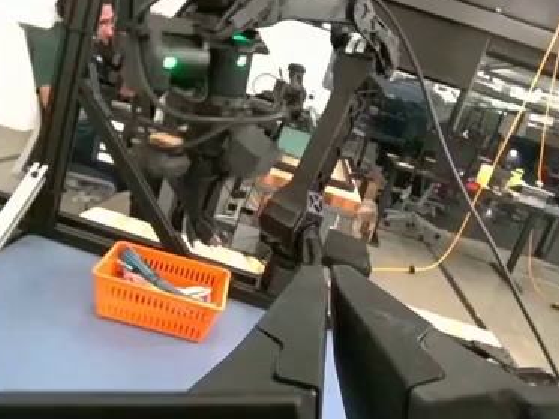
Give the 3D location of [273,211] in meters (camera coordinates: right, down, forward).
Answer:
(-0.008, 0.003, 0.687)

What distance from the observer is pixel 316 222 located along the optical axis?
69.5 centimetres

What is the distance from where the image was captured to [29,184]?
0.67m

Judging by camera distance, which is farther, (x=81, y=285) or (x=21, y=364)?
(x=81, y=285)

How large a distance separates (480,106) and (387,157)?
33.37 inches

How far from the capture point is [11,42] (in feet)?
11.85

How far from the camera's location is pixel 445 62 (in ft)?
12.30

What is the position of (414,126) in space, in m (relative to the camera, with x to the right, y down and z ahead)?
(1.142, -0.703, 4.075)

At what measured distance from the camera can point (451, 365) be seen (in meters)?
0.06

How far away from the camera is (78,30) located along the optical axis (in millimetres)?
645

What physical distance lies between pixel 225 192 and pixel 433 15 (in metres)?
3.64

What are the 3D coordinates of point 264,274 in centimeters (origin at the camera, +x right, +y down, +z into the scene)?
(-2.2, 9.7, 72.6)

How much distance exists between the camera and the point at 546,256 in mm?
4501

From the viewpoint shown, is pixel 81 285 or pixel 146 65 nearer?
pixel 146 65

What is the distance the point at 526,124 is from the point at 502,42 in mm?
695

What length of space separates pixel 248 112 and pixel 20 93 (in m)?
3.82

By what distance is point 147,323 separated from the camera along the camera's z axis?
562mm

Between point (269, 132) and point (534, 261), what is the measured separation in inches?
183.19

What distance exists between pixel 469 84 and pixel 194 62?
3.78 metres

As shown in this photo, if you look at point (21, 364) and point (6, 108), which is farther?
point (6, 108)

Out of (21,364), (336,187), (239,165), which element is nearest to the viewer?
(21,364)

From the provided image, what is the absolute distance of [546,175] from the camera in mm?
3983

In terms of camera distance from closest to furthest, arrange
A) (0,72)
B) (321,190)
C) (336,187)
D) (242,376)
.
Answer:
(242,376) → (321,190) → (336,187) → (0,72)
